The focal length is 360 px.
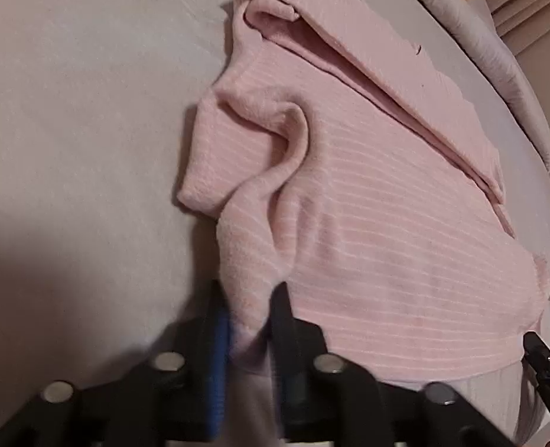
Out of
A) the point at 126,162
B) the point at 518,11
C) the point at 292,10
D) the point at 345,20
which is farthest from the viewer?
the point at 518,11

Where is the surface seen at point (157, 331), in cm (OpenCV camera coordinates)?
(-3.3, 3.1, 9.7)

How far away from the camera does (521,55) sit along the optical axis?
4.579 ft

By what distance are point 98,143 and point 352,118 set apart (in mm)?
145

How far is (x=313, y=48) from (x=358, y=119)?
5.1 centimetres

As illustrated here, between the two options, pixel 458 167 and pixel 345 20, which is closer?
pixel 345 20

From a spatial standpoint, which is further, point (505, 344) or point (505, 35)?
point (505, 35)

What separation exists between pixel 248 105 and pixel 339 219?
58 mm

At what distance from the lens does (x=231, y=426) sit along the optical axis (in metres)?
0.099

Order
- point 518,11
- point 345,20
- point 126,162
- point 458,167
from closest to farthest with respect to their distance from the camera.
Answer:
point 126,162
point 345,20
point 458,167
point 518,11

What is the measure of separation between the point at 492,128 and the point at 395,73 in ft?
1.209

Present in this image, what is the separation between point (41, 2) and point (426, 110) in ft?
0.870

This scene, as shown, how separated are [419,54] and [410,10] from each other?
18.3 centimetres

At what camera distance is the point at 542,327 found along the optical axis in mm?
346

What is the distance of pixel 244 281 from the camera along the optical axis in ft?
0.344

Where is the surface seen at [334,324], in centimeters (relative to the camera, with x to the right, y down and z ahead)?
(2.3, 3.8, 13.3)

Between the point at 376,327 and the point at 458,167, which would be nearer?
the point at 376,327

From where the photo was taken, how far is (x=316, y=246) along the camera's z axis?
0.127 m

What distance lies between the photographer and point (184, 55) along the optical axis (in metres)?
0.143

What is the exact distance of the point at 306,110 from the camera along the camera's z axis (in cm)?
14.8

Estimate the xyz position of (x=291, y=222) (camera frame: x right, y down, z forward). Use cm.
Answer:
(0.6, -0.1, 12.5)

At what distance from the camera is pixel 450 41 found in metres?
0.585

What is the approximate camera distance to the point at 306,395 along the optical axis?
0.073 m
